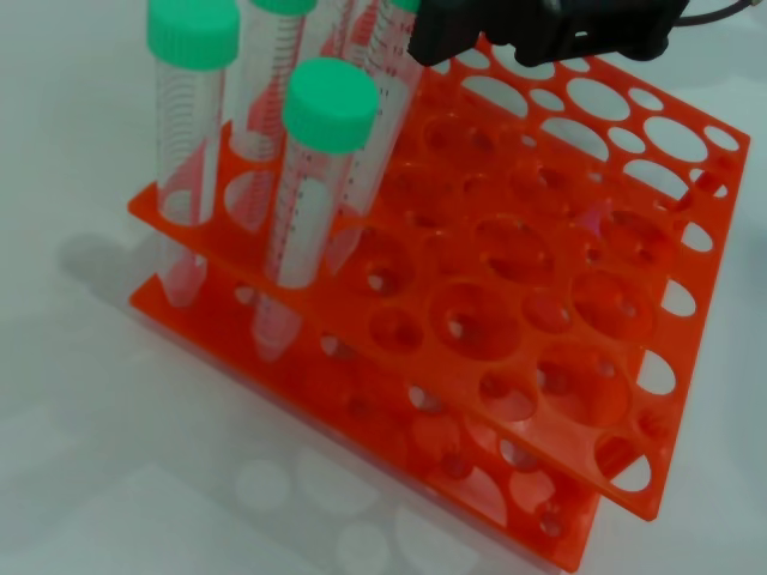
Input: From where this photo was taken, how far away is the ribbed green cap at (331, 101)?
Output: It's about 14.3 cm away.
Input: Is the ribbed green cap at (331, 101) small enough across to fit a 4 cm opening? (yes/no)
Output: Yes.
